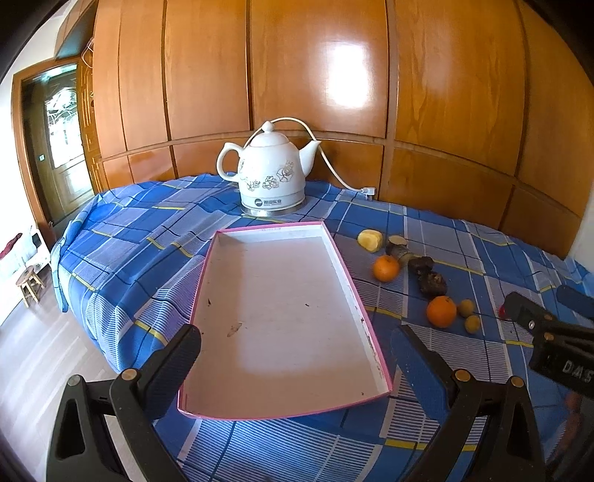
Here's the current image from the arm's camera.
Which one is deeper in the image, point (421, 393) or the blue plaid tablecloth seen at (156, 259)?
the blue plaid tablecloth seen at (156, 259)

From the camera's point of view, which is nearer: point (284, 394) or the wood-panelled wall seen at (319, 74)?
point (284, 394)

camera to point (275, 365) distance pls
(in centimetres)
21.6 cm

